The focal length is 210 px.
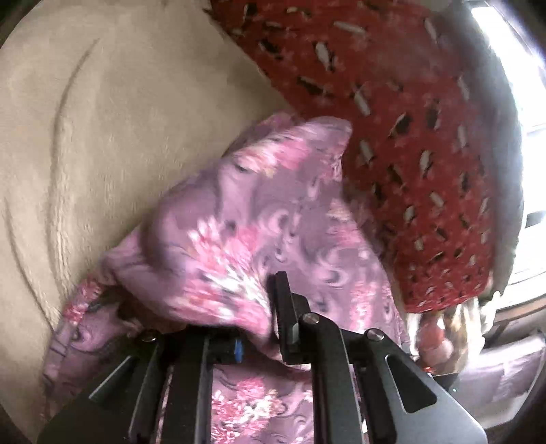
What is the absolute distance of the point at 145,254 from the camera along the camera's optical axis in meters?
0.079

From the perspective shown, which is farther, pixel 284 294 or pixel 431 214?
pixel 431 214

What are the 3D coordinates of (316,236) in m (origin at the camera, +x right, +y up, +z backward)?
(0.040, -0.010, -0.167)

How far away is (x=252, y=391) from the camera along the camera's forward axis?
0.343 feet

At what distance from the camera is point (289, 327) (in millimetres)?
79

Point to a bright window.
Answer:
(526, 102)

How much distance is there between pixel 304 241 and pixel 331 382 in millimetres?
114

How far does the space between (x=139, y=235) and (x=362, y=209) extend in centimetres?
24.3

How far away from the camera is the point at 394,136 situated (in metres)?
0.253

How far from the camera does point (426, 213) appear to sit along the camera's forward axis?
302 mm

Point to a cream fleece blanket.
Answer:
(102, 137)

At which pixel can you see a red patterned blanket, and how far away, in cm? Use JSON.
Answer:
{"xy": [392, 137], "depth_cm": 25.6}

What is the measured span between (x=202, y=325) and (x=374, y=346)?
0.068 m

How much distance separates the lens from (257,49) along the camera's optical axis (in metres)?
0.240

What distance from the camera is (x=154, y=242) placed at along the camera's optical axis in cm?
8.0

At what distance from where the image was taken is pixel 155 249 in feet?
0.259

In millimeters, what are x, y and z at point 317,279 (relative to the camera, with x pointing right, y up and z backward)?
(40, -43, -156)

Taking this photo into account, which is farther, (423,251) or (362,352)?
(423,251)

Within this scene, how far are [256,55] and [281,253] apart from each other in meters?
0.304

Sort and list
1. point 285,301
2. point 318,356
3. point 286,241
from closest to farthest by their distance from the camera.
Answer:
point 318,356 < point 285,301 < point 286,241
